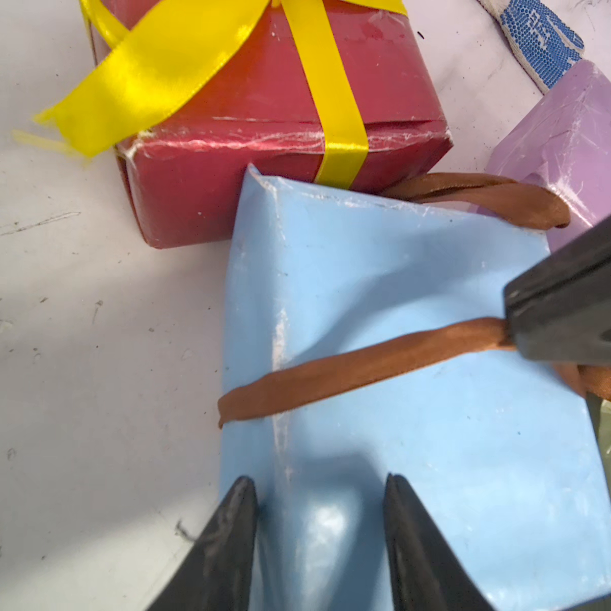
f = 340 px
> Along the approach vector, what's the offset from the TCP to the light blue box at x=400, y=316 (millimeters)?
36mm
> Along the approach vector, what's the offset from the TCP to the brown ribbon at x=346, y=370 (millimeters)?
13mm
> Please state the horizontal and vertical adjustment that aligns the gripper's axis with the light blue box at x=400, y=316. Measure in millimeters.
right: 25mm, up: 33mm
> Within 20mm, is the end effector aimed at the brown ribbon at x=346, y=370? Answer yes or no.
no
